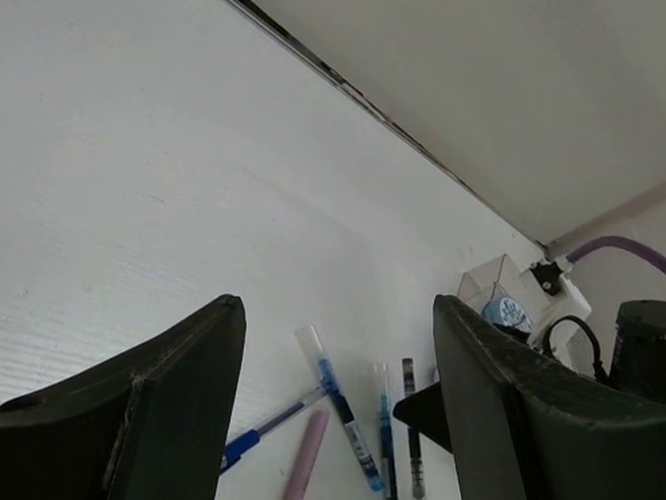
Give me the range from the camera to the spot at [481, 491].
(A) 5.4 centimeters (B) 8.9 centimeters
B
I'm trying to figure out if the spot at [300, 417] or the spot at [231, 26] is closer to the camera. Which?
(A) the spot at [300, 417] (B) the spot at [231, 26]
A
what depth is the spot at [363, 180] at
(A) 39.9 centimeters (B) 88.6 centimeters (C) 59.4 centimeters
C
